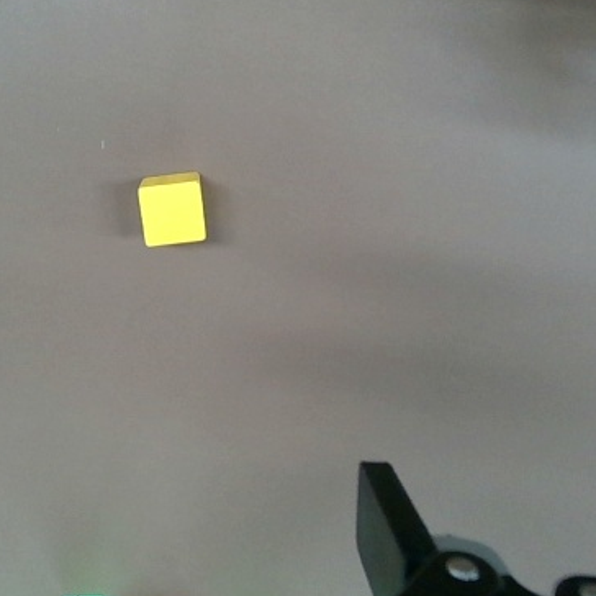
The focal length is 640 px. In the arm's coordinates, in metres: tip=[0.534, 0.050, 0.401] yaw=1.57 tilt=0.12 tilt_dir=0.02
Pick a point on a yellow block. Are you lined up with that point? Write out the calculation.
Yellow block: at (171, 210)
Spot straight below the gripper: (201, 217)
Error right in the picture: about -0.024 m
Error up in the picture: about 0.005 m
Picture right, in the arm's axes = (cos(yaw), sin(yaw)) = (cos(1.57), sin(1.57)) = (0.001, 1.000)
Picture up, in the arm's axes = (-sin(yaw), cos(yaw)) = (-1.000, 0.001)
Move = error right * picture right + error up * picture up = -0.024 * (0.001, 1.000) + 0.005 * (-1.000, 0.001) = (-0.005, -0.024) m
Goal = tip + move = (0.534, 0.050) + (-0.005, -0.024) = (0.529, 0.026) m
Length of the move = sqrt((-0.005)^2 + (-0.024)^2) = 0.025 m
Lined up (within 0.02 m)? 0.025 >= 0.02, so no
